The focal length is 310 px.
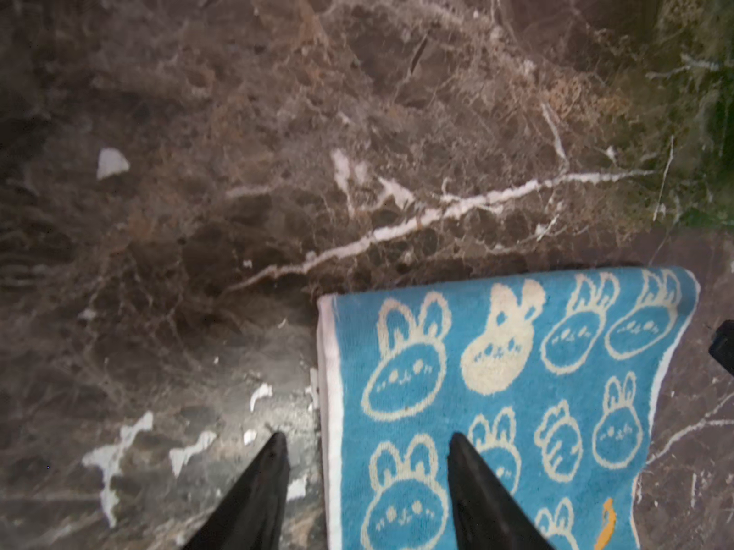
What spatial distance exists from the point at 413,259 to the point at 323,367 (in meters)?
0.066

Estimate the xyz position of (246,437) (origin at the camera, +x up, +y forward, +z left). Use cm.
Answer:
(-6.9, 13.8, 5.4)

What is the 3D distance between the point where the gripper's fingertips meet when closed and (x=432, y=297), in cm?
7.2

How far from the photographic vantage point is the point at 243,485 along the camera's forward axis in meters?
0.072

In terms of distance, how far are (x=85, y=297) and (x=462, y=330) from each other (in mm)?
157

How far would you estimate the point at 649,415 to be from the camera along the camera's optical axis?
24.2 cm

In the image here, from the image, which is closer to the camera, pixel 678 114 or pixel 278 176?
pixel 278 176

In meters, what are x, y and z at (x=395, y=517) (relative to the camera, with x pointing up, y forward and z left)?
(-0.122, 0.165, -0.015)

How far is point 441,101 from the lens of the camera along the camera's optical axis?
150 millimetres

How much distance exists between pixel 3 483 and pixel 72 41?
0.146m

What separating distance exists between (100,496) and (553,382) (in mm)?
241

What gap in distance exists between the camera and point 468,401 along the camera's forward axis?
0.176 m

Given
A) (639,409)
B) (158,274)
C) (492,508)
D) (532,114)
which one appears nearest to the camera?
(492,508)

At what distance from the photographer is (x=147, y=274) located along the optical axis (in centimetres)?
11.7

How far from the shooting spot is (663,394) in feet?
0.855

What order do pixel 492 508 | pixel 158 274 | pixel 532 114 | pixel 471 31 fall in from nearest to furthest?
pixel 492 508 → pixel 158 274 → pixel 471 31 → pixel 532 114

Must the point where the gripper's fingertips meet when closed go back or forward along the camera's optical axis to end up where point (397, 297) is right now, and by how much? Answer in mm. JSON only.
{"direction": "forward", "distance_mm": 47}

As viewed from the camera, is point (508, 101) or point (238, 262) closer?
point (238, 262)

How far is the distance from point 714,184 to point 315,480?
0.350 metres

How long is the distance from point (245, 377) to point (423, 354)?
0.083 m

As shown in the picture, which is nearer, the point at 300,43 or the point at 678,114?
the point at 300,43

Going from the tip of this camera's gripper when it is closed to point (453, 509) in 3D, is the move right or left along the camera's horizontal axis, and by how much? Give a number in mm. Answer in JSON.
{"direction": "right", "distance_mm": 27}

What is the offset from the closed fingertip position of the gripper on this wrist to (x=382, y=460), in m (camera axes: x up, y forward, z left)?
(-0.039, 0.066, -0.009)

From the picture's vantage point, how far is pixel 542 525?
0.710ft

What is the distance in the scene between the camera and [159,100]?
4.35 inches

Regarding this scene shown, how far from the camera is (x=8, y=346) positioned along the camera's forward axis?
105mm

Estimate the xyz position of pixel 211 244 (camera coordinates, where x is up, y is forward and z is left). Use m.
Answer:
(0.012, 0.123, 0.062)
